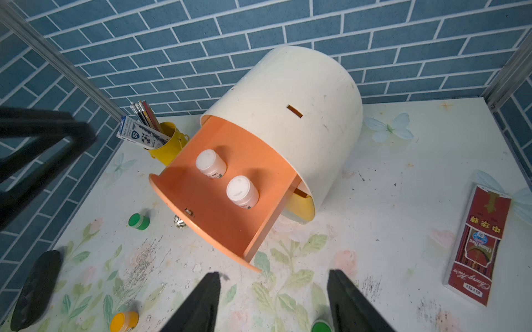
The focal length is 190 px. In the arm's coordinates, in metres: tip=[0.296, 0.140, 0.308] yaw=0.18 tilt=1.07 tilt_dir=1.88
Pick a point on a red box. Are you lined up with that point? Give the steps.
Red box: pixel (470, 269)
Where the gripper would land if it went straight down: (308, 299)
Error right in the image ≈ 0.265 m
Error up in the image ≈ 0.038 m
Image right, in the arm's axes = (cos(yaw), sin(yaw)) = (cos(0.18), sin(0.18)) = (0.984, 0.179)
Image up, in the arm's axes = (-sin(yaw), cos(yaw)) = (-0.179, 0.984)
Move = error right · image right + error up · image up = 0.265 · (0.984, 0.179) + 0.038 · (-0.179, 0.984) = (0.254, 0.085) m
New position = tip + move = (0.296, 0.140) + (0.254, 0.085) = (0.550, 0.225) m
Length of the move = √(0.254² + 0.085²) = 0.268 m
Lined up (within 0.02 m)? 0.268 ≥ 0.02, so no
